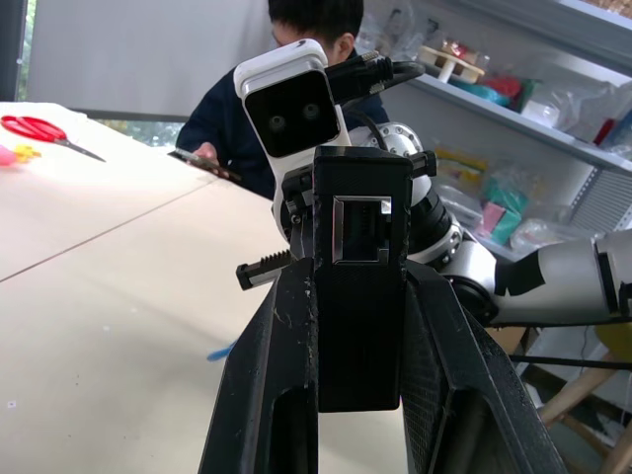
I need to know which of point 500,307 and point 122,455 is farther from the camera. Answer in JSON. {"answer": "point 500,307"}
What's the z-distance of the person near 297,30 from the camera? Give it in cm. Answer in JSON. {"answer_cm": 87.4}
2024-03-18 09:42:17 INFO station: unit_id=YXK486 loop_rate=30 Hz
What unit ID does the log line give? The unit ID in the log line is YXK486.
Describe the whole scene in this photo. A pale tabletop fills the left side, with red-handled scissors near its far edge and a person in dark clothing behind it. A white and black robot arm with a camera-like unit stands on the right. Behind it, grey shelves hold plastic bags and assorted items.
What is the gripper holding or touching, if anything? A black, box-shaped object
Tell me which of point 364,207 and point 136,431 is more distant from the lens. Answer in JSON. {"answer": "point 136,431"}
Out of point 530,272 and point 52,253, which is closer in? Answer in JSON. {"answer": "point 530,272"}
